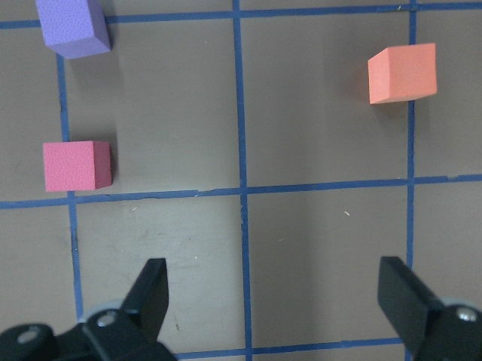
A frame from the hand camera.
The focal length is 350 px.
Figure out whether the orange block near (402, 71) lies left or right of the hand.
right
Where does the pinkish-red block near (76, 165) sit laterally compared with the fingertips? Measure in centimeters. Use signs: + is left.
22.5
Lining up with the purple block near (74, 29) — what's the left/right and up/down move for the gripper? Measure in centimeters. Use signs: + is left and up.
[22.0, 15.8]
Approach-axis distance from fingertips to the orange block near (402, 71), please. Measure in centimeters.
30.4
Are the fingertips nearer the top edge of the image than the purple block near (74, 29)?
no
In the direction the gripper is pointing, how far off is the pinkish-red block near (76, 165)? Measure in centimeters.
26.9
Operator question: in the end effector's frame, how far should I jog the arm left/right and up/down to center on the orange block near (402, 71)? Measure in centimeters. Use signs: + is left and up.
[-17.2, 11.1]
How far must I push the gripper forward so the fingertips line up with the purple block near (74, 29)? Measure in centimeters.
28.4
